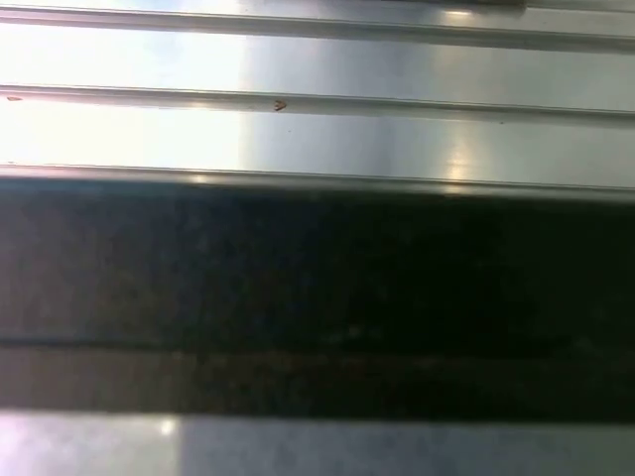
From the camera, how far is the spot at pixel (522,149) in meters? Answer in JSON. -> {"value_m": 0.200}
The spot at pixel (604,192) — depth in meters? Answer in JSON. -> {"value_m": 0.199}
What is the true 3D distance from the spot at pixel (558,41) to the spot at pixel (313,21) in meters? Answer in JSON. -> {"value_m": 0.128}
